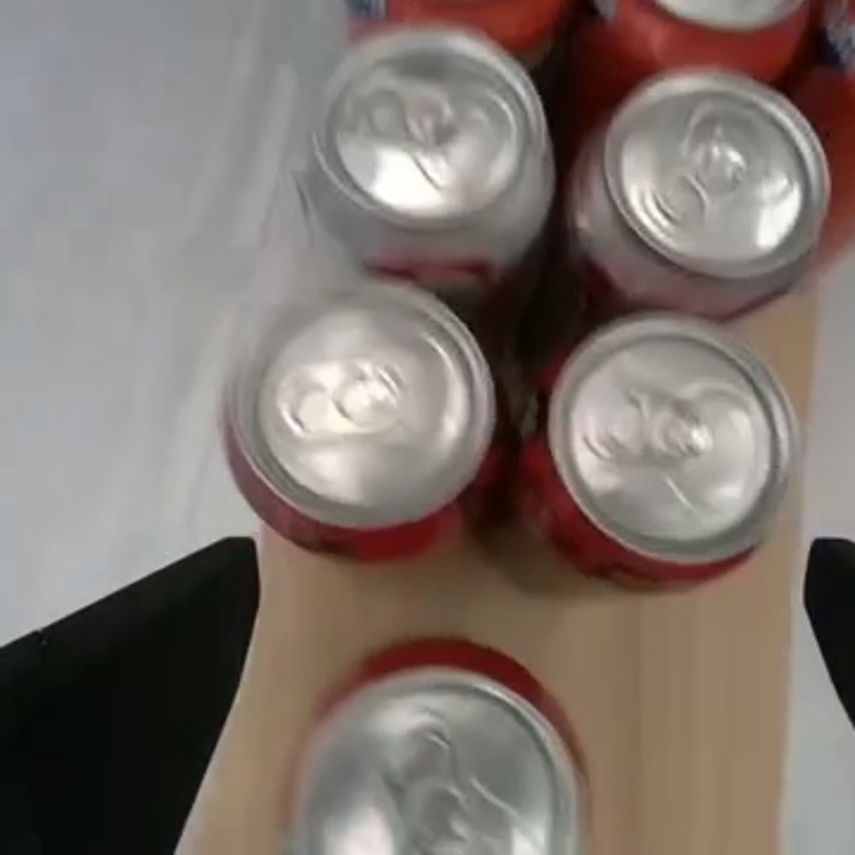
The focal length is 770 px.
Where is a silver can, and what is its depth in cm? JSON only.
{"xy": [431, 167], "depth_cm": 17.6}
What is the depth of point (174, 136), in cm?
36.0
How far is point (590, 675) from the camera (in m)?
0.269
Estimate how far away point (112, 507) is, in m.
0.318
